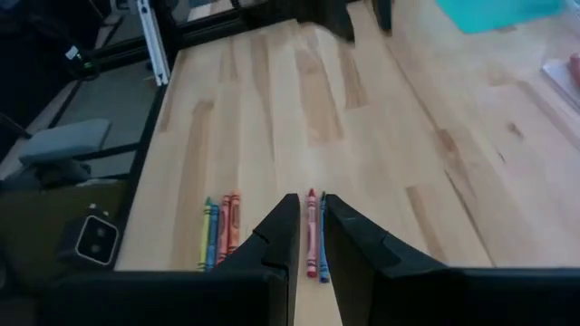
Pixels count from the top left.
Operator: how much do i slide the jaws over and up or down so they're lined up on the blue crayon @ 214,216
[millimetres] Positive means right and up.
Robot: (-90, -114)
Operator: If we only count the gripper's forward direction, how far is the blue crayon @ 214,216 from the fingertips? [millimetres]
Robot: 185
